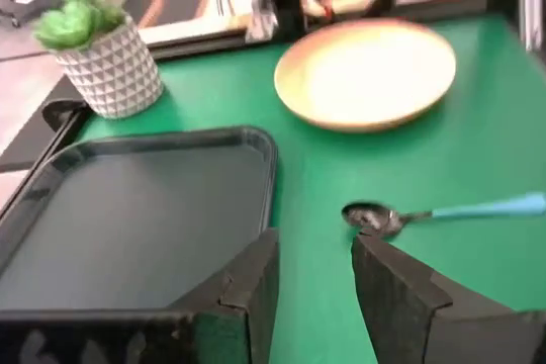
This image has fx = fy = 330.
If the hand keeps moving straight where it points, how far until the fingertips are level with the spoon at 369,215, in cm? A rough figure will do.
23 cm
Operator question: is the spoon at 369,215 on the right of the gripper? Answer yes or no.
yes
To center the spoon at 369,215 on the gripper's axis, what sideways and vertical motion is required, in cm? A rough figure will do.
right 8 cm and down 10 cm
